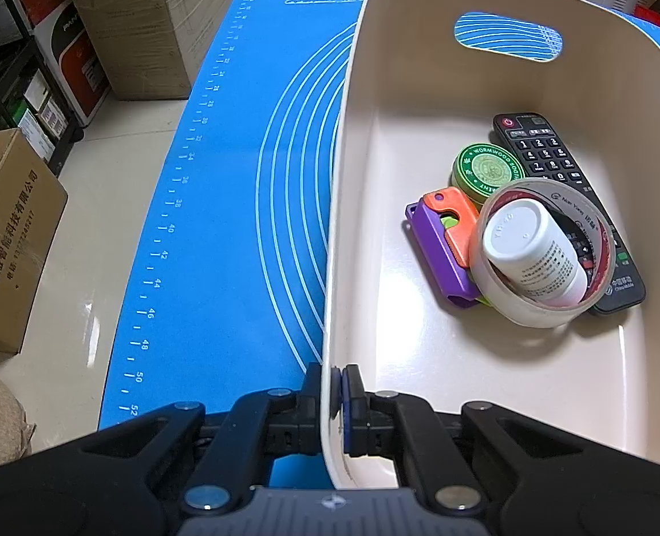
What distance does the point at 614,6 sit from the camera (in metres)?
1.060

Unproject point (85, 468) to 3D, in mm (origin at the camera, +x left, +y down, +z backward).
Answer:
(41, 34, -58)

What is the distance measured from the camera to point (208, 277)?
0.815ft

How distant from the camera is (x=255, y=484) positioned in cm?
6.5

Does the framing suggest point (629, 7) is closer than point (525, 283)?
No

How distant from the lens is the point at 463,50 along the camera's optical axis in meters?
0.257

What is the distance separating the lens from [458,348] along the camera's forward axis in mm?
224

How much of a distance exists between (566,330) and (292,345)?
0.531 ft

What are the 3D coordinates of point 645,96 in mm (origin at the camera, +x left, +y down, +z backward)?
(-209, -114, -207)

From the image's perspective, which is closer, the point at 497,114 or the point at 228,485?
the point at 228,485

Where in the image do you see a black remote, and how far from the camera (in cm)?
[545,154], 26.2 cm

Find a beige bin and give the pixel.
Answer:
[351,183]

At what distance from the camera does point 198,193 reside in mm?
276

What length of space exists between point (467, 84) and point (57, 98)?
95.2 cm

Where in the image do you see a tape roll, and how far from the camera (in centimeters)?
(534, 309), 19.3 centimeters

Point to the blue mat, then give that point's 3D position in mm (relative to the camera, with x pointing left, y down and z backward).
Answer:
(230, 183), at (67, -57, -279)

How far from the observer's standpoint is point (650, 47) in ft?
0.625

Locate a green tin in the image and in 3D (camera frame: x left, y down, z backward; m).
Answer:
(485, 170), at (-0.099, -0.063, -0.256)

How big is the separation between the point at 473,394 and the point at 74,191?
94.9cm

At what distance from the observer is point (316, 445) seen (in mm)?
100

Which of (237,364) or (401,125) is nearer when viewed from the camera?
(237,364)

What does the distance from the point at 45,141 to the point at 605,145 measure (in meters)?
1.035

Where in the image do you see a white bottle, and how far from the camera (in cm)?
(528, 252), 17.6 cm
